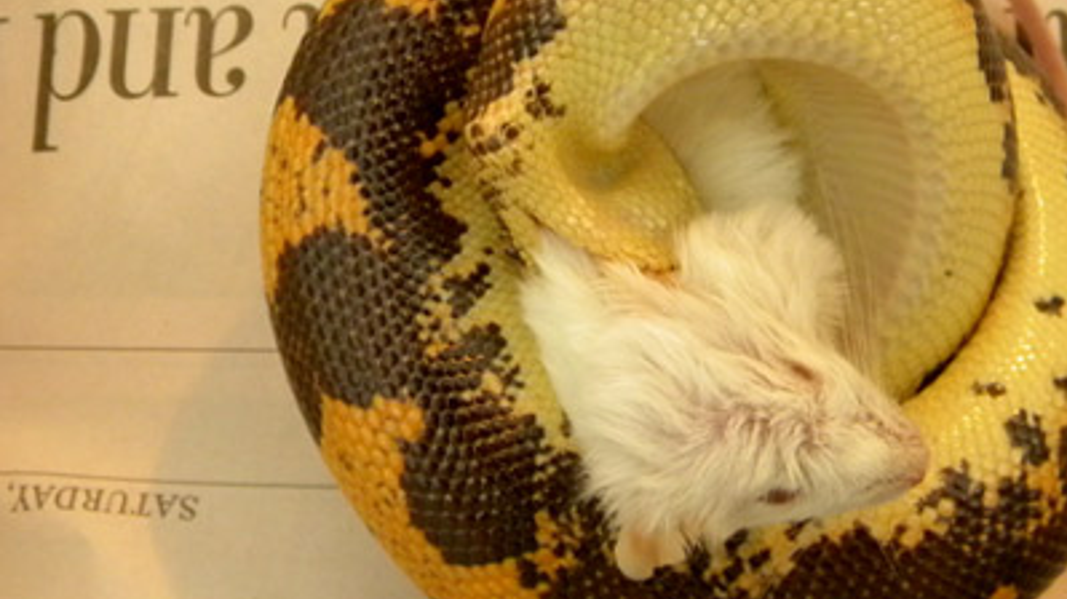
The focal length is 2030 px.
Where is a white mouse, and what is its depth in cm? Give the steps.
Location: (715, 381)
Endpoints: (544, 236), (875, 504)
Span in the image = sqrt((875 - 544)^2 + (504 - 236)^2) = 426 px
Physical span ≈ 4.5 cm
Depth = focal length * physical span / span in the image = 2030 * 4.5 / 426 = 21.4 cm
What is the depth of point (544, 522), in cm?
23.0
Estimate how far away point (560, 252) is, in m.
0.227
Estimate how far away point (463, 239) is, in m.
0.237
